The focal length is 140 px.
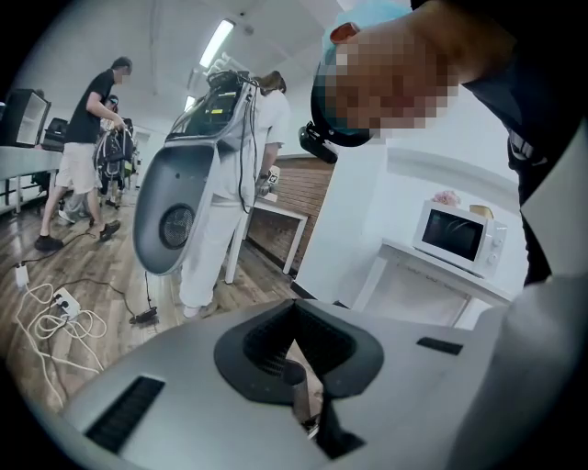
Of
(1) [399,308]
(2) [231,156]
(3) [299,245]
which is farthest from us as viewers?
(3) [299,245]

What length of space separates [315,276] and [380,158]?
44.01 inches

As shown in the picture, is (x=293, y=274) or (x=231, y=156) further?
(x=293, y=274)

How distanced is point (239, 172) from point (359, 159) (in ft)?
3.22

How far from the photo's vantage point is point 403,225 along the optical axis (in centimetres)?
90.0

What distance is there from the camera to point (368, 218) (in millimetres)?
978

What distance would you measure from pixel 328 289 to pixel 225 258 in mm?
1154

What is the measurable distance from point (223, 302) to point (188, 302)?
361mm

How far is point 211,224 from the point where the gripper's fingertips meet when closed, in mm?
568

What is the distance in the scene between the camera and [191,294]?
1.777 feet

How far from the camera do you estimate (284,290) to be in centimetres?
128.2

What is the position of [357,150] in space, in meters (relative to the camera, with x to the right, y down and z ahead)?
(0.555, -0.701, 1.018)

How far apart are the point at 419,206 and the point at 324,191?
0.90 meters

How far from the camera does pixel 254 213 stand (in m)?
2.28

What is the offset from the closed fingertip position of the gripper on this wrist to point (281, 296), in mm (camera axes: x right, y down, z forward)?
(-106, 525, 1056)

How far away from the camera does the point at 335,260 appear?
108.6 cm

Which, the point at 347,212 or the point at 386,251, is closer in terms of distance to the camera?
the point at 386,251

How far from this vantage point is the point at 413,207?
855mm

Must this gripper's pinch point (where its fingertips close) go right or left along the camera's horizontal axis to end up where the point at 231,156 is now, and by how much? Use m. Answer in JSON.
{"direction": "left", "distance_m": 0.248}

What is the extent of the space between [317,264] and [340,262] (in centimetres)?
21.4

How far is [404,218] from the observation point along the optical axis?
35.36 inches

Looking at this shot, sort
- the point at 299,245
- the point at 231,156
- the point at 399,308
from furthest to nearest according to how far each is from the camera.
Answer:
the point at 299,245, the point at 399,308, the point at 231,156

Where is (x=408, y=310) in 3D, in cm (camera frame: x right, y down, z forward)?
(89.8, 61.2, 80.6)

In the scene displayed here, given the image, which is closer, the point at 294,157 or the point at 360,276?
the point at 360,276

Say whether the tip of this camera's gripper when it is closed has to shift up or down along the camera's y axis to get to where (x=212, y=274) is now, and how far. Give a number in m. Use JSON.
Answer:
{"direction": "down", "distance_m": 0.156}

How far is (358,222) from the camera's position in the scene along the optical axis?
98.8cm

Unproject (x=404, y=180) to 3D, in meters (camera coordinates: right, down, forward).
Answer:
(0.905, -0.420, 0.905)
